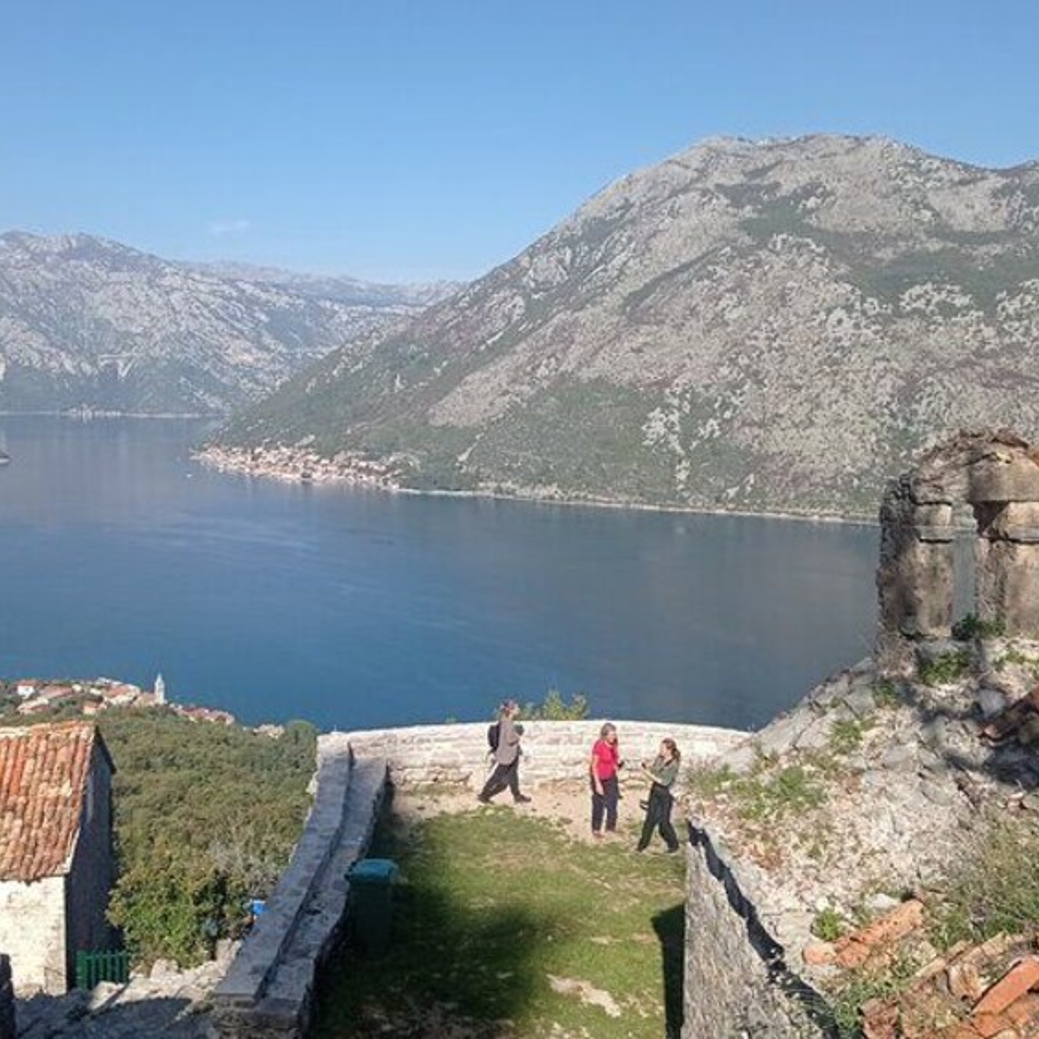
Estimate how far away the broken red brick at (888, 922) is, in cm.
579.3
